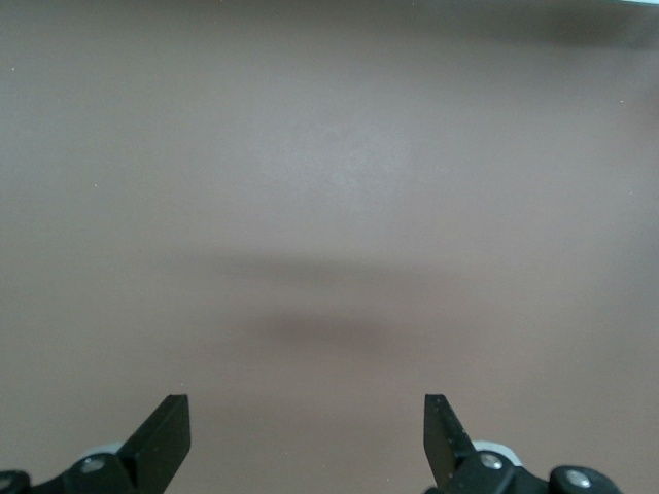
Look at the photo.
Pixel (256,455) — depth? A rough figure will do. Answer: about 55 centimeters
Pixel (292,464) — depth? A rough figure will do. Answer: about 55 centimeters
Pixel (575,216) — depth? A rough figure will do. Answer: about 51 centimeters
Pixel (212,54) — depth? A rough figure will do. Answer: about 49 centimeters
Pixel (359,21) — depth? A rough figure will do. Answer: about 48 centimeters
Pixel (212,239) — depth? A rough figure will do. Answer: about 52 centimeters
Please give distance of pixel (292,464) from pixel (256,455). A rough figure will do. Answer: about 5 centimeters
